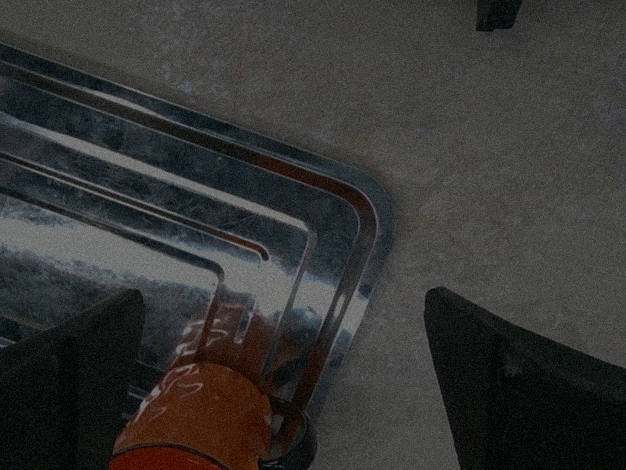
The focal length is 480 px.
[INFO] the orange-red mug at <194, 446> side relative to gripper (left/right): left
